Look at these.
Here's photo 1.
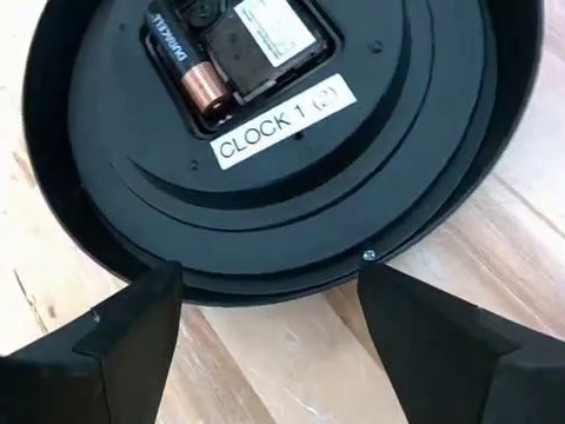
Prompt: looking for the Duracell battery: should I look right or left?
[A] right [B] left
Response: B

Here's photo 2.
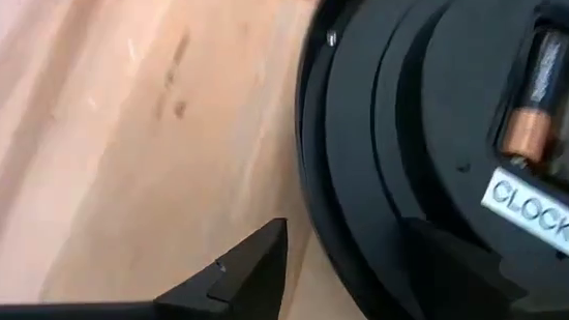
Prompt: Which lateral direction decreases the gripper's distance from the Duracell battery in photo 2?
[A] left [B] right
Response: B

